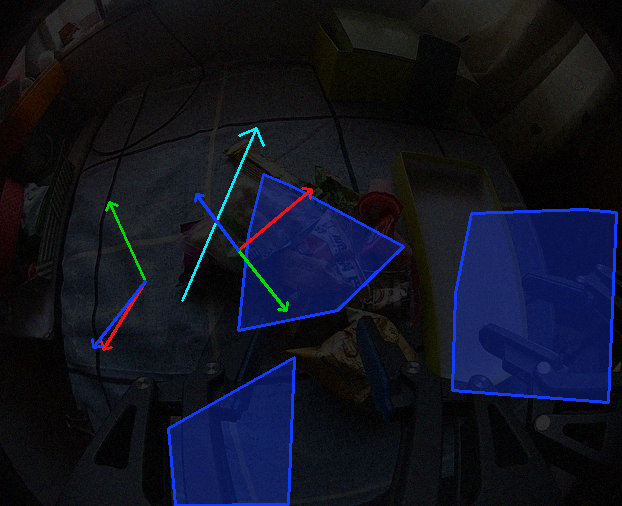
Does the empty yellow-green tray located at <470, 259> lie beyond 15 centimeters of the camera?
Yes
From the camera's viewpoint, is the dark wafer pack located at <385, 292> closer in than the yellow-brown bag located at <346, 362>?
No
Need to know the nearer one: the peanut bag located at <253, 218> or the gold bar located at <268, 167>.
The peanut bag
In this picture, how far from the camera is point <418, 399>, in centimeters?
About 6.0 centimeters
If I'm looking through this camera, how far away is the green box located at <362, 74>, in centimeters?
About 26.5 centimeters
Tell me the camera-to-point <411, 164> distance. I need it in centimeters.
About 26.2 centimeters
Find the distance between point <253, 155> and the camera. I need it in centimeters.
About 23.6 centimeters
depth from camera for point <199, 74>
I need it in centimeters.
About 30.8 centimeters
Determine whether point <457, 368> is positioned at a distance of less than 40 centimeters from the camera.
Yes
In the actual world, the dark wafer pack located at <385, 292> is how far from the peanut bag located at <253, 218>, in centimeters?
About 13.3 centimeters
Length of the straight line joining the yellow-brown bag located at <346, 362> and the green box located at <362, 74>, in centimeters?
About 36.5 centimeters
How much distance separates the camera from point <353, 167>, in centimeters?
About 27.4 centimeters
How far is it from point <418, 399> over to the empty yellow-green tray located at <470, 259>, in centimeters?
About 25.7 centimeters
